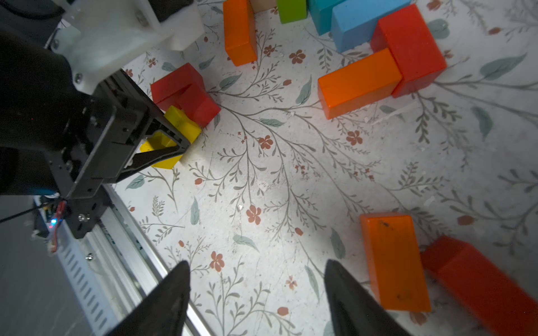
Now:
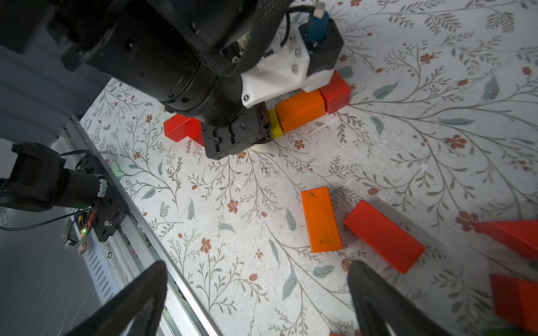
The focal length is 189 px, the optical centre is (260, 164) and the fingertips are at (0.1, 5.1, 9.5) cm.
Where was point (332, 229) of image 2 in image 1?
[416, 283]
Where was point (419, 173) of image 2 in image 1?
out of view
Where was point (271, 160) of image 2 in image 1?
[310, 156]
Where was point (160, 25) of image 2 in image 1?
out of view
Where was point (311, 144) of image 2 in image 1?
[373, 140]
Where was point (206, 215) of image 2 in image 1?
[217, 222]
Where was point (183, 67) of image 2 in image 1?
out of view
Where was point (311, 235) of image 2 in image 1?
[381, 285]
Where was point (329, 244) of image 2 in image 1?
[411, 302]
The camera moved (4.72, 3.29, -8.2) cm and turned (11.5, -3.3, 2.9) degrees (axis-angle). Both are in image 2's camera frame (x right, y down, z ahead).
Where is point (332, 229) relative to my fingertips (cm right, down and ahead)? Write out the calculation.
Same point in image 1: (416, 283)
Lens distortion: small
Without the rotation = (416, 283) rotated by (-11.5, 3.3, -2.9) degrees = (473, 343)
Shift in x = 473 − 332 = 141 px
Pixels from centre = 473 − 260 = 213 px
Depth = (focal length × move right − pixels from centre × move ahead) ÷ shift = (189 × 4.72 − 213 × (-8.2)) ÷ 141 = (892.08 − (-1746.6)) ÷ 141 = 2638.68 ÷ 141 = 18.7 cm
Right of the camera ≈ 7.1 cm
Down from the camera ≈ 6.0 cm
From the fingertips = (right, down, depth) − fingertips = (7.1, 6.0, 18.7) − (0.1, 5.1, 9.5) = (7.0, 0.9, 9.2) cm
Between the fingers? no
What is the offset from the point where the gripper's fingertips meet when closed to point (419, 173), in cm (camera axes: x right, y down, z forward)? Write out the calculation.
Same point in image 1: out of view, so can't triangulate
Depth by eye ≈ 20.1 cm
Right of the camera ≈ 17.0 cm
Down from the camera ≈ 0.8 cm
From the fingertips = (right, down, depth) − fingertips = (17.0, 0.8, 20.1) − (0.1, 5.1, 9.5) = (16.9, -4.3, 10.6) cm
Between the fingers? no
